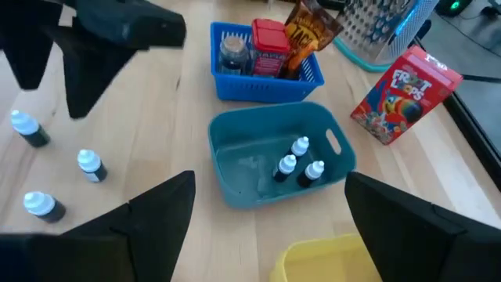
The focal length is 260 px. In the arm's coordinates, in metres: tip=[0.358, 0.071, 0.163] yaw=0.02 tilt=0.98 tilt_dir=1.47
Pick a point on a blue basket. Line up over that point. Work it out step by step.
Blue basket: pixel (266, 81)
Where the gripper would land: (228, 259)
Offset right in the picture ≈ 0.033 m
Offset up in the picture ≈ 0.201 m
Picture right, in the arm's axes = (cos(yaw), sin(yaw)) = (cos(0.02), sin(0.02)) = (1.000, 0.020)
Picture up, in the arm's axes = (-sin(yaw), cos(yaw)) = (-0.020, 1.000)
Move = offset right * picture right + offset up * picture up = 0.033 * (1.000, 0.020) + 0.201 * (-0.020, 1.000) = (0.029, 0.202) m
New position = tip + move = (0.358, 0.071) + (0.029, 0.202) = (0.387, 0.273) m
Length of the move = sqrt(0.029^2 + 0.202^2) = 0.204 m
Lined up before moving (within 0.02 m)? 0.204 >= 0.02, so no
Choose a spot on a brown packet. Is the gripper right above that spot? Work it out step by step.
Brown packet: pixel (307, 32)
Where the gripper would land: (228, 259)
Offset right in the picture ≈ 0.085 m
Offset up in the picture ≈ 0.273 m
Picture right, in the arm's axes = (cos(yaw), sin(yaw)) = (cos(0.02), sin(0.02)) = (1.000, 0.020)
Picture up, in the arm's axes = (-sin(yaw), cos(yaw)) = (-0.020, 1.000)
Move = offset right * picture right + offset up * picture up = 0.085 * (1.000, 0.020) + 0.273 * (-0.020, 1.000) = (0.080, 0.275) m
New position = tip + move = (0.358, 0.071) + (0.080, 0.275) = (0.438, 0.346) m
Length of the move = sqrt(0.080^2 + 0.275^2) = 0.286 m
Lined up (within 0.02 m)? 0.286 >= 0.02, so no
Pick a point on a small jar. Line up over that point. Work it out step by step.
Small jar: pixel (232, 53)
Where the gripper would land: (228, 259)
Offset right in the picture ≈ -0.012 m
Offset up in the picture ≈ 0.244 m
Picture right, in the arm's axes = (cos(yaw), sin(yaw)) = (cos(0.02), sin(0.02)) = (1.000, 0.020)
Picture up, in the arm's axes = (-sin(yaw), cos(yaw)) = (-0.020, 1.000)
Move = offset right * picture right + offset up * picture up = -0.012 * (1.000, 0.020) + 0.244 * (-0.020, 1.000) = (-0.017, 0.244) m
New position = tip + move = (0.358, 0.071) + (-0.017, 0.244) = (0.341, 0.315) m
Length of the move = sqrt((-0.017)^2 + 0.244^2) = 0.245 m
Lined up before moving (within 0.02 m)? 0.245 >= 0.02, so no
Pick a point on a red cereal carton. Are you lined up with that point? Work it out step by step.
Red cereal carton: pixel (406, 94)
Where the gripper would land: (228, 259)
Offset right in the picture ≈ 0.212 m
Offset up in the picture ≈ 0.187 m
Picture right, in the arm's axes = (cos(yaw), sin(yaw)) = (cos(0.02), sin(0.02)) = (1.000, 0.020)
Picture up, in the arm's axes = (-sin(yaw), cos(yaw)) = (-0.020, 1.000)
Move = offset right * picture right + offset up * picture up = 0.212 * (1.000, 0.020) + 0.187 * (-0.020, 1.000) = (0.208, 0.191) m
New position = tip + move = (0.358, 0.071) + (0.208, 0.191) = (0.566, 0.262) m
Length of the move = sqrt(0.208^2 + 0.191^2) = 0.282 m
Lined up (within 0.02 m)? 0.282 >= 0.02, so no
